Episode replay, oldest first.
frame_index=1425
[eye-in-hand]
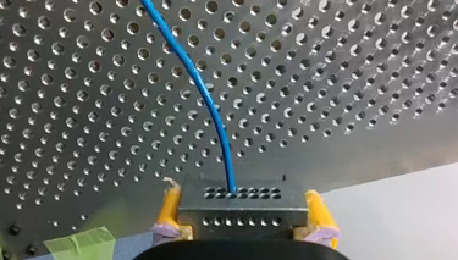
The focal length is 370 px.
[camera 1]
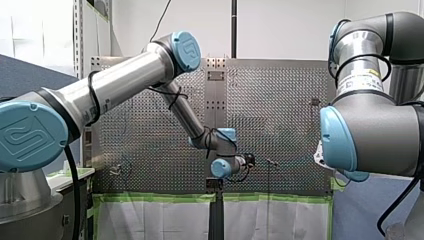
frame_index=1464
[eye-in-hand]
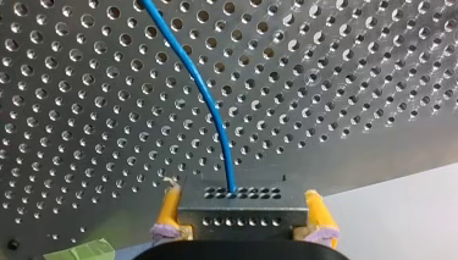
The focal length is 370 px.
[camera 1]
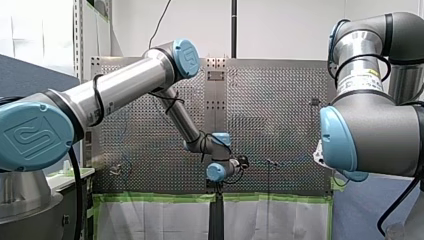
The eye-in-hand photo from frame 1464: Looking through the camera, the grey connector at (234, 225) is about 11.2cm away.
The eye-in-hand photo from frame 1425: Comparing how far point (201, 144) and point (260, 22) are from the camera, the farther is point (201, 144).
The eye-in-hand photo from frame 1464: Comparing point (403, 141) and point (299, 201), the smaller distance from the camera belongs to point (299, 201).
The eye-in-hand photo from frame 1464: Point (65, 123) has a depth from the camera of 30.7cm.
